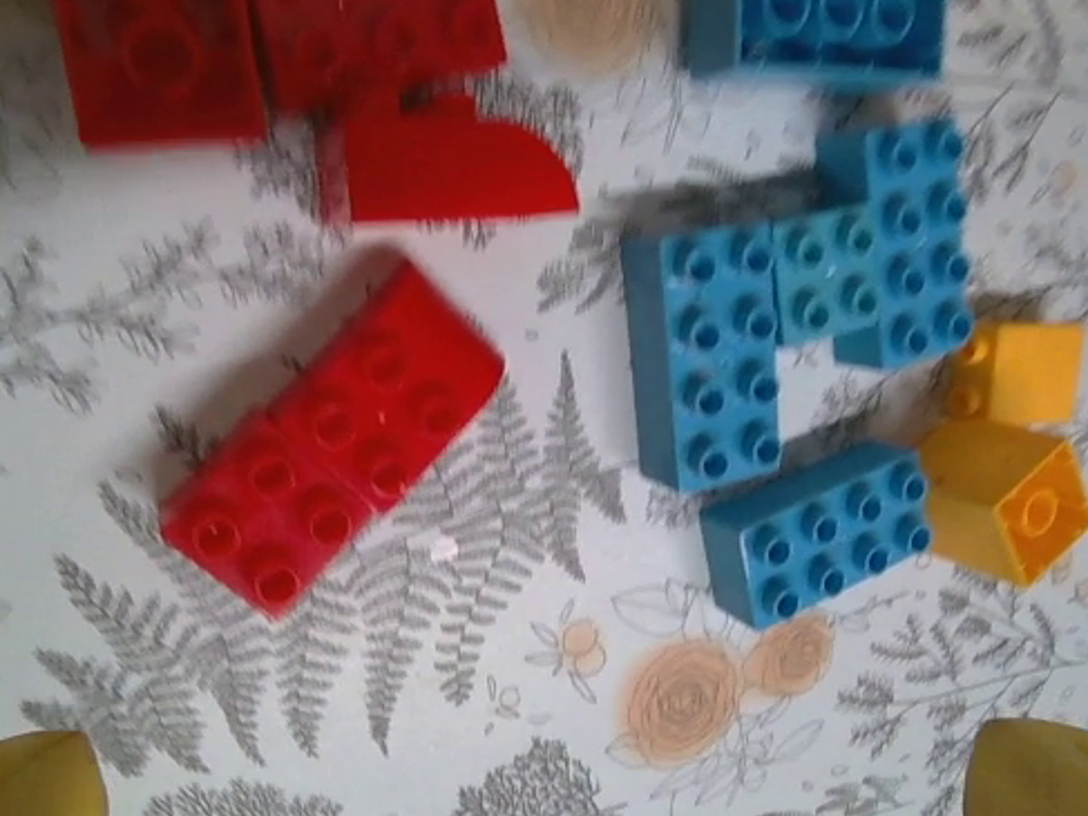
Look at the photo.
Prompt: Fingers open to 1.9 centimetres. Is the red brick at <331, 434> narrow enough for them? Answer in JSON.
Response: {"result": false}

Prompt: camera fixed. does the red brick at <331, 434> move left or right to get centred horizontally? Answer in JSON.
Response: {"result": "right"}

